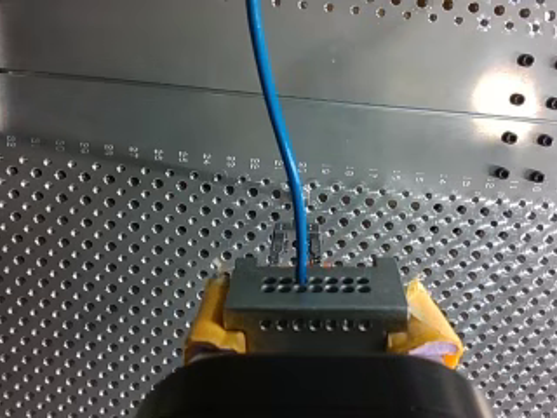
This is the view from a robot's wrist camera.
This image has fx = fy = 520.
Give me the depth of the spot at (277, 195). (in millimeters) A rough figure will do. 450
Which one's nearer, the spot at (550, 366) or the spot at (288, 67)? spot at (288, 67)
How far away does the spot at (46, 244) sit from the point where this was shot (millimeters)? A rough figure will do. 469
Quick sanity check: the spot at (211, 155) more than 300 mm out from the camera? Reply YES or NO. YES.
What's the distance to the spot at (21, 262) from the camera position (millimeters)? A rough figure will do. 477
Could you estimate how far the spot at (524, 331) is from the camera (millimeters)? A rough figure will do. 473
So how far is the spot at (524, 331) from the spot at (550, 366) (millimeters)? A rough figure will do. 48
